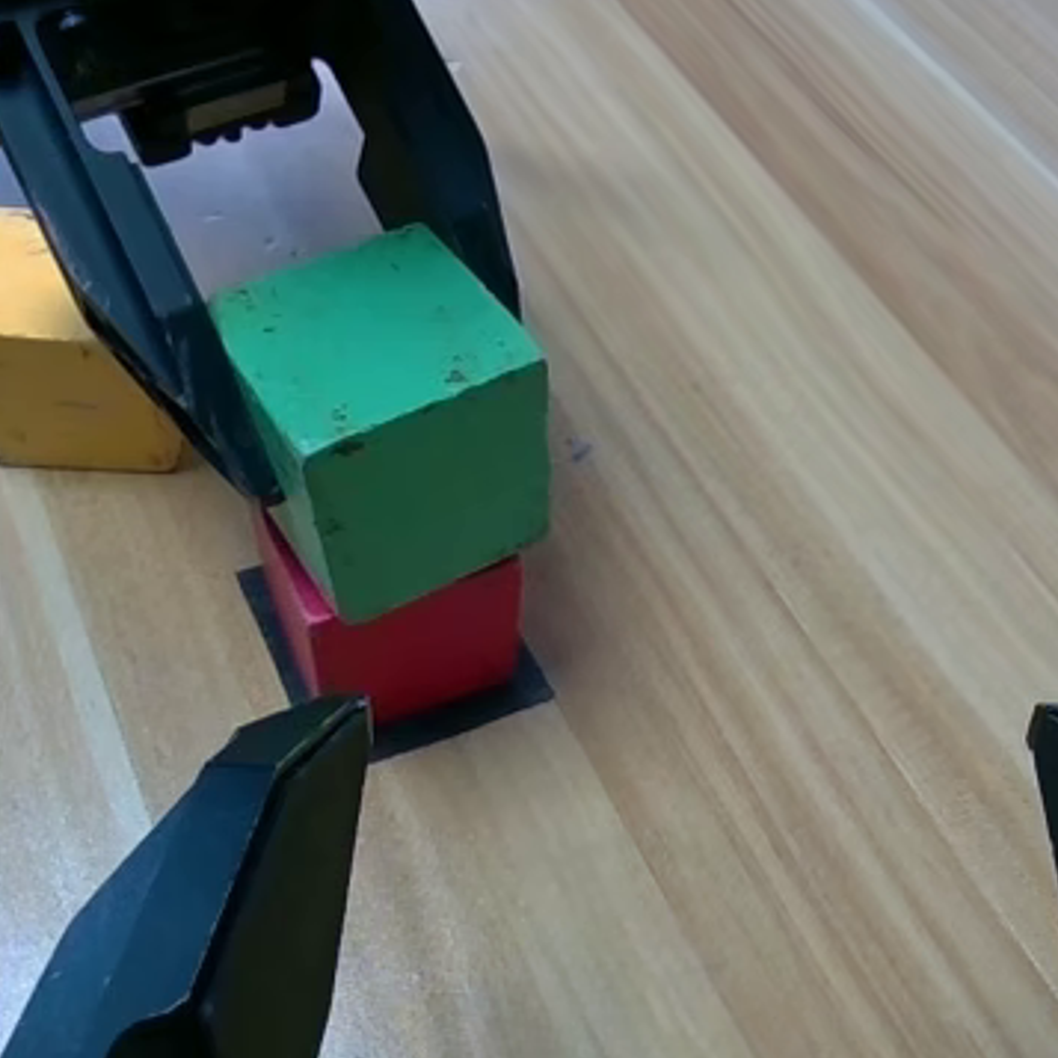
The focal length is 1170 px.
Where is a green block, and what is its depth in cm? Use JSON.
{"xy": [392, 380], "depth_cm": 17.0}
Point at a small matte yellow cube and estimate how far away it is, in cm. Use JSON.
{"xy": [48, 401], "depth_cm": 24.0}
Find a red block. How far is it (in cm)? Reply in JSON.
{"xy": [446, 647], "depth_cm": 21.9}
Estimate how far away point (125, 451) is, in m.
0.25
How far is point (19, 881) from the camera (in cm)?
20.7
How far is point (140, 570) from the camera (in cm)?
24.6
